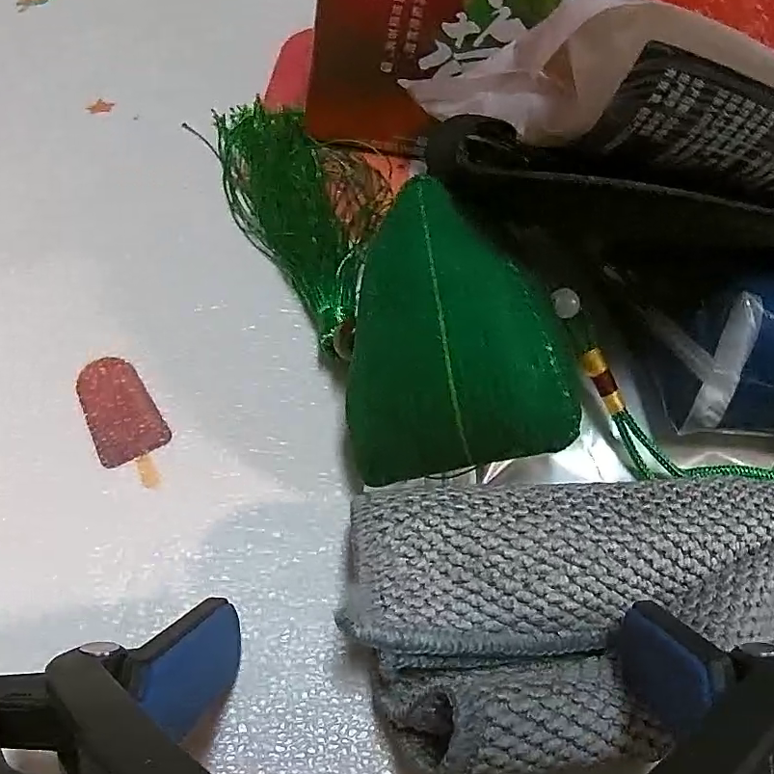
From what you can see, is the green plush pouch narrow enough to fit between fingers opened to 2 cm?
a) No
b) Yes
a
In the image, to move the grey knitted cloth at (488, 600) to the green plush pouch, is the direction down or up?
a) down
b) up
b
